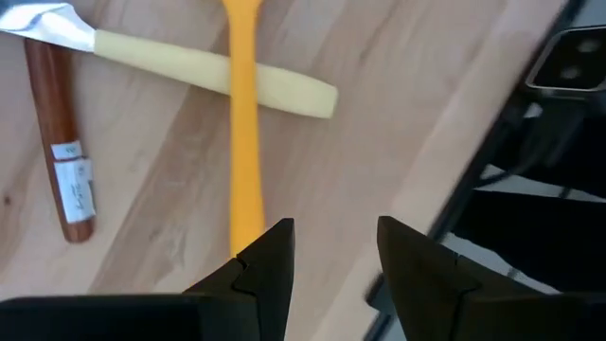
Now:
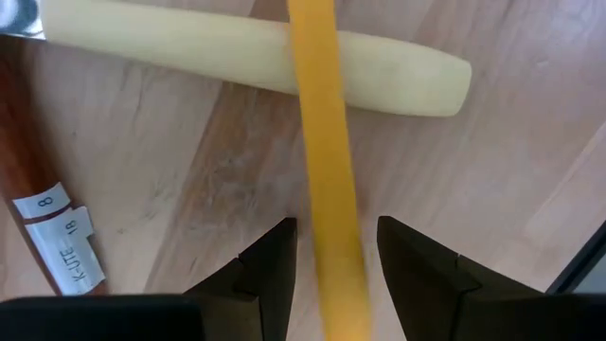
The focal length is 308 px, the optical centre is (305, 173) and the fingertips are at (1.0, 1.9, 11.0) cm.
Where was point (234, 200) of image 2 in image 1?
[191, 165]
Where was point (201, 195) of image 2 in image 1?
[169, 160]
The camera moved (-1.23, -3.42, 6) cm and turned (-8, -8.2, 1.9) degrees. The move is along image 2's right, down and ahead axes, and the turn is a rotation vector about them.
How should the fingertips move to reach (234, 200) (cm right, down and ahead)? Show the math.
Match in image 1: (191, 165)
Lens distortion: small
Corrected for the turn = (191, 165) rotated by (8, 8.2, -1.9) degrees = (237, 126)
Shift in y = 126 − 200 = -74 px
Pixels from centre = 126 − 173 = -47 px
Depth = (focal length × move down − pixels from centre × move ahead) ÷ shift = (308 × (-3.42) − (-47) × 6) ÷ (-74) = (-1053.36 − (-282)) ÷ (-74) = -771.36 ÷ (-74) = 10.4 cm
Right of the camera = (x − centre x) × depth ÷ focal length = (234 − 305) × 10.4 ÷ 308 = -2.4 cm
Down from the camera = (y − centre y) × depth ÷ focal length = (200 − 173) × 10.4 ÷ 308 = 0.9 cm
Offset = (right, down, depth) − fingertips = (-2.4, 0.9, 10.4) − (1.0, 1.9, 11.0) = (-3.4, -1.0, -0.6) cm
Between the fingers? maybe
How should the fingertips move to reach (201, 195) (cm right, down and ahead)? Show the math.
Match in image 1: (169, 160)
Lens distortion: small
Corrected for the turn = (169, 160) rotated by (8, 8.2, -1.9) degrees = (216, 122)
Shift in y = 122 − 195 = -73 px
Pixels from centre = 122 − 173 = -51 px
Depth = (focal length × move down − pixels from centre × move ahead) ÷ shift = (308 × (-3.42) − (-51) × 6) ÷ (-73) = (-1053.36 − (-306)) ÷ (-73) = -747.36 ÷ (-73) = 10.2 cm
Right of the camera = (x − centre x) × depth ÷ focal length = (201 − 305) × 10.2 ÷ 308 = -3.4 cm
Down from the camera = (y − centre y) × depth ÷ focal length = (195 − 173) × 10.2 ÷ 308 = 0.7 cm
Offset = (right, down, depth) − fingertips = (-3.4, 0.7, 10.2) − (1.0, 1.9, 11.0) = (-4.4, -1.2, -0.8) cm
Between the fingers? maybe
